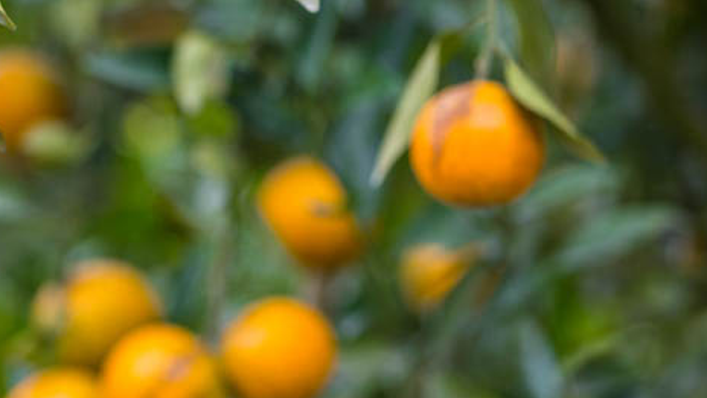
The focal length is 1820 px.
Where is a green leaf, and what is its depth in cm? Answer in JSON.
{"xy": [409, 109], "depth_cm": 91.0}
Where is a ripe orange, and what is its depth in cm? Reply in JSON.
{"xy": [476, 145], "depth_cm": 88.5}
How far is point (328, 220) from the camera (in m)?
1.138
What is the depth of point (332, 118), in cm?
115.5
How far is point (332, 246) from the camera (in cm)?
115.8
